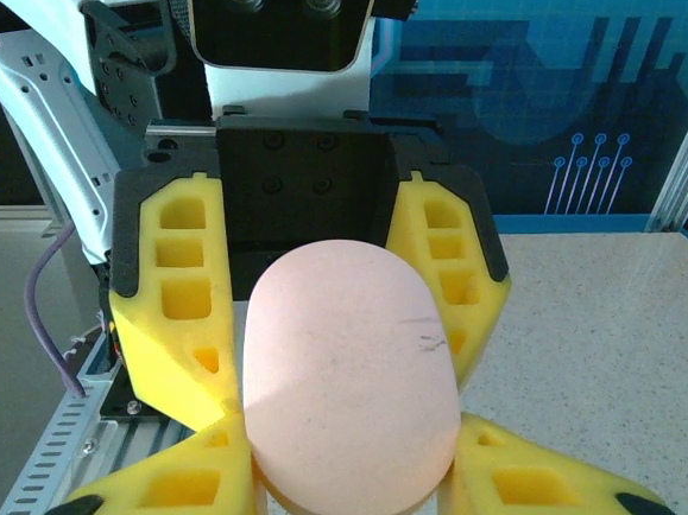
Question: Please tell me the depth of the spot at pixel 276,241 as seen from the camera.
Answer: 16.7 centimeters, roughly.

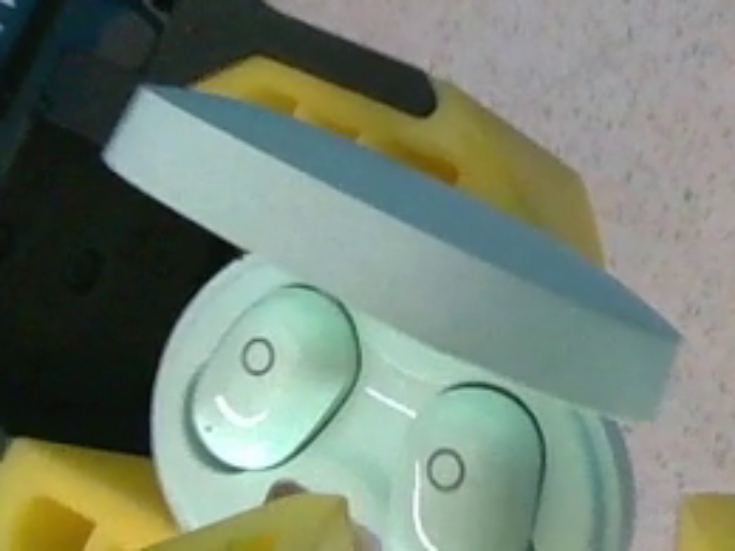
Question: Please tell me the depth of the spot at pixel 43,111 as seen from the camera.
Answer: 15.7 centimeters, roughly.

